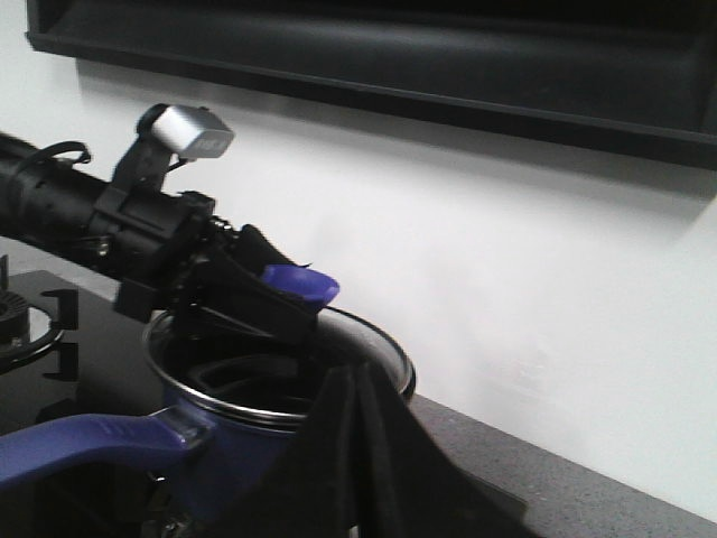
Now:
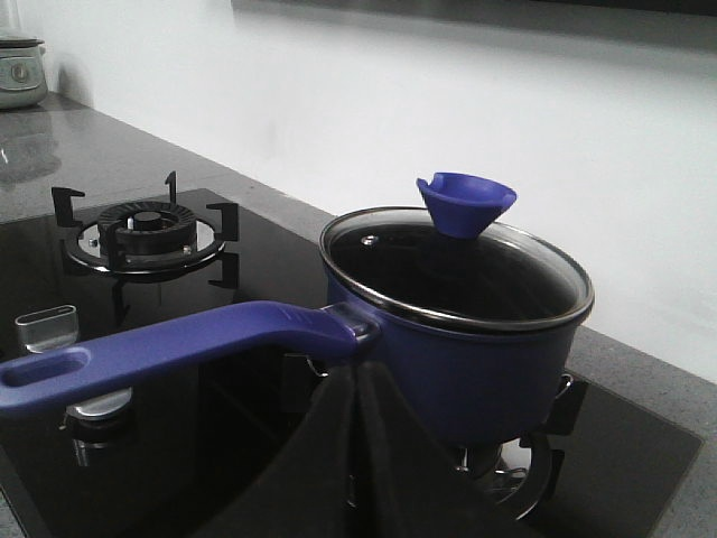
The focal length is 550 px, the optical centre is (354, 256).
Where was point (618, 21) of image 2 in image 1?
[437, 130]
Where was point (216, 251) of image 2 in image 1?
[52, 341]
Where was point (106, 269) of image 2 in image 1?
out of view
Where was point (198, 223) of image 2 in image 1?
[33, 311]
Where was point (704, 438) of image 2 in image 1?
[528, 502]
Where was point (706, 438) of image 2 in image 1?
[530, 502]
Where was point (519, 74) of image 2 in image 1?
[359, 169]
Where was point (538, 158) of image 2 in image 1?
[379, 244]
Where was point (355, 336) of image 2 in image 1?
[185, 443]
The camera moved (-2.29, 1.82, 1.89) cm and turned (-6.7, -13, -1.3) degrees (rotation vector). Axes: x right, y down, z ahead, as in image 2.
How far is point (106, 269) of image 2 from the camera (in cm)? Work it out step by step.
In image 1: out of view, so can't triangulate
Depth ≈ 59.4 cm
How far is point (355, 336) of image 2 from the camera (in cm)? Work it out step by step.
In image 1: (185, 443)
Lens distortion: small
Without the rotation = (185, 443) rotated by (6.7, 13, 1.3) degrees = (315, 365)
Parallax in x = 315 - 355 = -40 px
Pixels from centre = 315 - 354 = -39 px
Depth = (focal length · move right - pixels from centre · move ahead) / parallax = (550 · (-2.29) - (-39) · 1.89) / (-40) = (-1259.5 - (-73.71)) / (-40) = -1185.79 / (-40) = 29.6 cm
